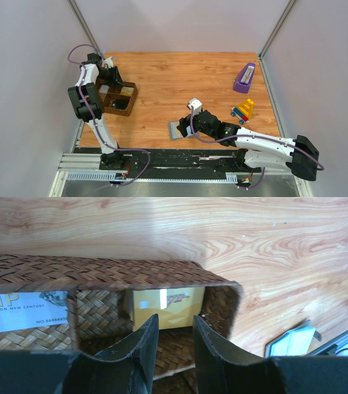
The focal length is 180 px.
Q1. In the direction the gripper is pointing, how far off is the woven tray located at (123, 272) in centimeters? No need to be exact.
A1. Looks like 3 cm.

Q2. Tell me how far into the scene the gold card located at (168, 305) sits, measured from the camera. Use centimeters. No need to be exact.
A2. Roughly 20 cm.

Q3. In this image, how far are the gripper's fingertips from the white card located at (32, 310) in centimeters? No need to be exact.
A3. The white card located at (32, 310) is 13 cm away.

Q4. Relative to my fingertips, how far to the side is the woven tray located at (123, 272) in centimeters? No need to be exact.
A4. For the woven tray located at (123, 272): 4 cm to the left.

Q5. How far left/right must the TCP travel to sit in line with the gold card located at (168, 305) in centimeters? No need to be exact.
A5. 1 cm to the left, approximately.

